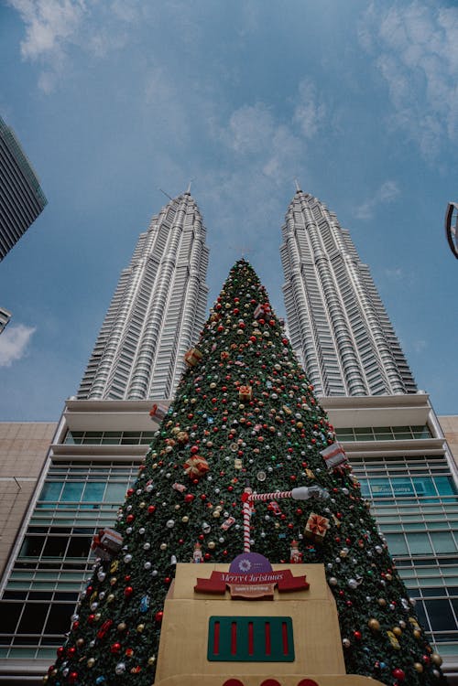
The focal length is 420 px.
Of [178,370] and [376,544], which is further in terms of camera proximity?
[178,370]

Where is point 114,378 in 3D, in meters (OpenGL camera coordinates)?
(-16.37, -5.02, -59.16)

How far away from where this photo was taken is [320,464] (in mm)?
7820

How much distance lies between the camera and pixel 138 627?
5.66 meters

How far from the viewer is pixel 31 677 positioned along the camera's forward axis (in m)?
13.0

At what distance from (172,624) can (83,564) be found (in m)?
12.6

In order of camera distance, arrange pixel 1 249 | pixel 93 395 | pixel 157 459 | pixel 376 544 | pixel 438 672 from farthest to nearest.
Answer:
pixel 1 249, pixel 93 395, pixel 157 459, pixel 376 544, pixel 438 672

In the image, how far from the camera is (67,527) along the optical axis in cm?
1673

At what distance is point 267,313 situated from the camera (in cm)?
1124

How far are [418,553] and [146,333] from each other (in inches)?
2115

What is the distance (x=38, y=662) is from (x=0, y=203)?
81.9 meters

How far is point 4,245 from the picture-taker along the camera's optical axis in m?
77.9

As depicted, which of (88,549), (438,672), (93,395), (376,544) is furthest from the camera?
(93,395)

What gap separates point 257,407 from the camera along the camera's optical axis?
861 cm

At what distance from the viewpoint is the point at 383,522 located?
17.0m

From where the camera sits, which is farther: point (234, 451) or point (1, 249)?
point (1, 249)

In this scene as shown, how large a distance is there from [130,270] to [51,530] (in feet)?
216

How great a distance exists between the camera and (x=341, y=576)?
6.16 meters

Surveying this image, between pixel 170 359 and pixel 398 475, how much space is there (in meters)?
46.7

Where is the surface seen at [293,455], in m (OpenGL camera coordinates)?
(1.21, -2.10, -7.79)

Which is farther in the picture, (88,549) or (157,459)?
(88,549)

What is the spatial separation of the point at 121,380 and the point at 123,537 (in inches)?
2129

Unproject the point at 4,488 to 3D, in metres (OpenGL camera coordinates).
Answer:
(-9.95, -6.46, -18.38)
